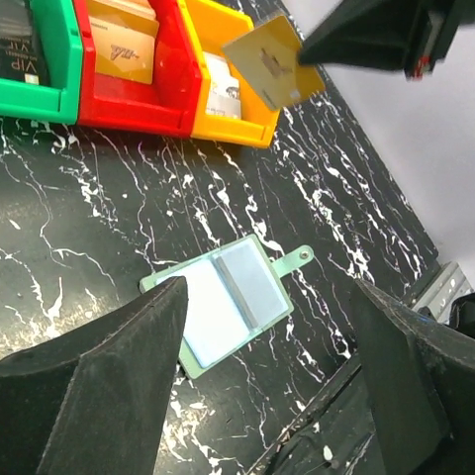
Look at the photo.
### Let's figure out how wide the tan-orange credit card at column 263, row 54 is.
about 46 millimetres

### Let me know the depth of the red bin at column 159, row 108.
about 403 millimetres

